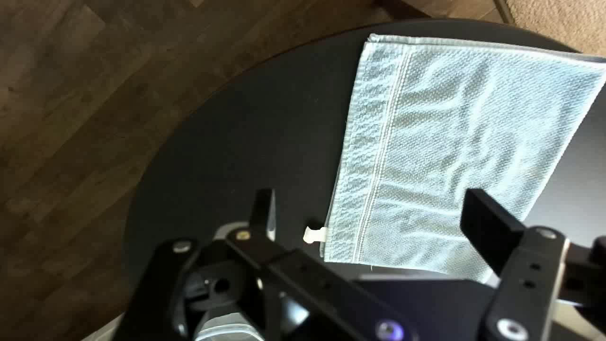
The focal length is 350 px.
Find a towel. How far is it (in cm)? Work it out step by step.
Location: (450, 152)
Edges: (345, 135), (550, 177)
Size in the image = √((550 − 345)² + (177 − 135)²) = 209 px
Real size ≈ 34.1 cm
Depth = focal length × real size ÷ size in the image = 350 × 34.1 ÷ 209 = 57.1 cm
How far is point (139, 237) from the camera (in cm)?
63.6
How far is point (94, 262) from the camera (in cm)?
173.1
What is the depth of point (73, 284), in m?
1.819
